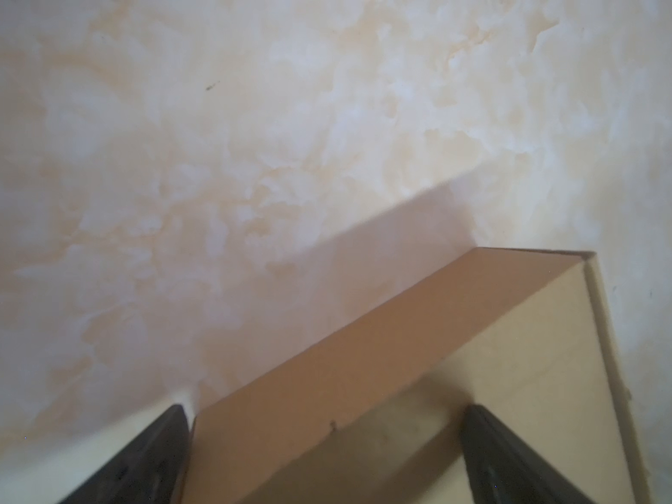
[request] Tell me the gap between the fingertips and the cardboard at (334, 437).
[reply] 17 millimeters.
